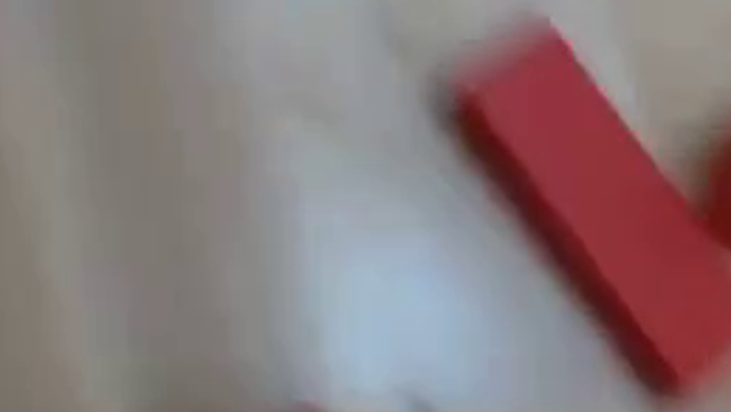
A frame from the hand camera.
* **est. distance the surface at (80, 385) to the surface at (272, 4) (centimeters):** 9
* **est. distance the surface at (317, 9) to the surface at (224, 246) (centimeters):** 6
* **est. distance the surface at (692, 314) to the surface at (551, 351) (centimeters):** 3
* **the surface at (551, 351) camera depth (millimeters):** 205
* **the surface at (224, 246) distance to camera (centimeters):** 20
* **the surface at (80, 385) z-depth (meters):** 0.19
